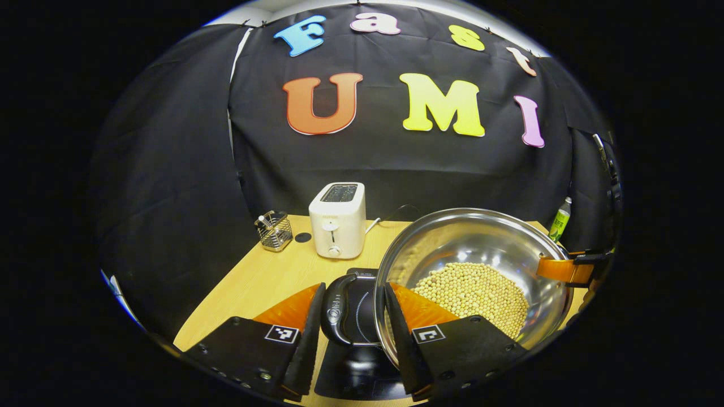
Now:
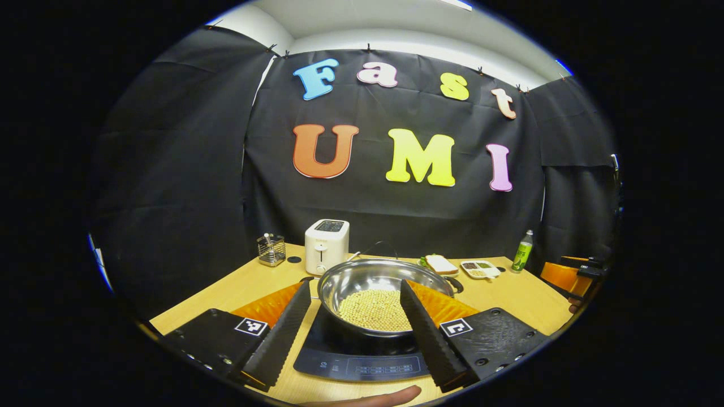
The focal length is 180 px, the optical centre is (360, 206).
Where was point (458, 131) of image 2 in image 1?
[481, 79]
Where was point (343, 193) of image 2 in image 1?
[353, 148]
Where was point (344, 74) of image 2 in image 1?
[334, 27]
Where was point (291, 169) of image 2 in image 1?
[286, 129]
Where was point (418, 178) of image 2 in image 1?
[443, 127]
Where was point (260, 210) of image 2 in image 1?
[259, 179]
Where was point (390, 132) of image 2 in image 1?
[402, 77]
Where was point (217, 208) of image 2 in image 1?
[210, 191]
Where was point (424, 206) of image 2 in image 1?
[452, 159]
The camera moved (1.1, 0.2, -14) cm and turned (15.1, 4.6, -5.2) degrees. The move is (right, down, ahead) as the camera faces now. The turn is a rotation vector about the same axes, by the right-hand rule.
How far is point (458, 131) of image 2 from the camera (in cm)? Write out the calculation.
In image 1: (481, 79)
Lens distortion: too large to triangulate
Depth by eye ≈ 76.6 cm
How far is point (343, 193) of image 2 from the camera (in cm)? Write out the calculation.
In image 1: (353, 148)
Lens distortion: too large to triangulate
Depth by eye ≈ 81.2 cm
